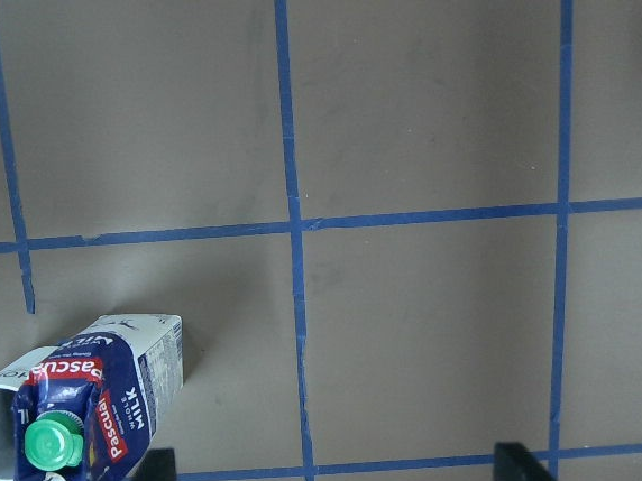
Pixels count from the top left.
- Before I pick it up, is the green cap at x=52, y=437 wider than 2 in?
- Nope
